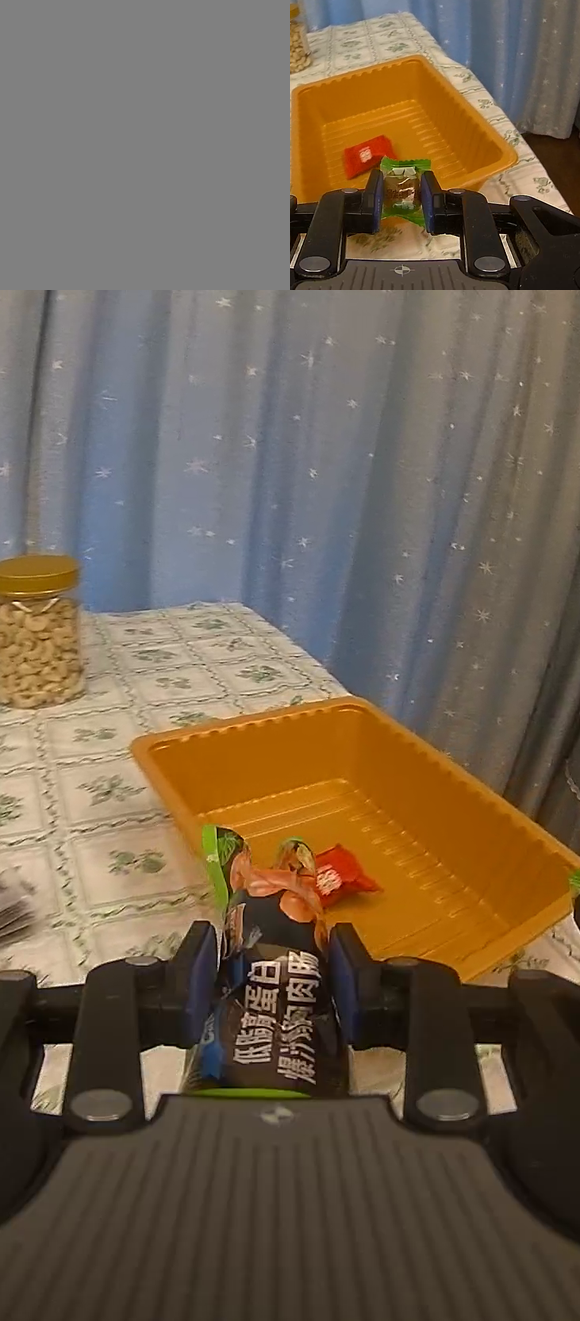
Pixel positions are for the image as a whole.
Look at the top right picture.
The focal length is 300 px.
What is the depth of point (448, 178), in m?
0.34
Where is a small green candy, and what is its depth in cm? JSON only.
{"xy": [402, 183], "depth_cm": 13.0}
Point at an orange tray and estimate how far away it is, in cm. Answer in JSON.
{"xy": [486, 128], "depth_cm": 30.6}
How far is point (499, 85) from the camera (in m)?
1.10
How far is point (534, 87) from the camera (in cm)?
129.2
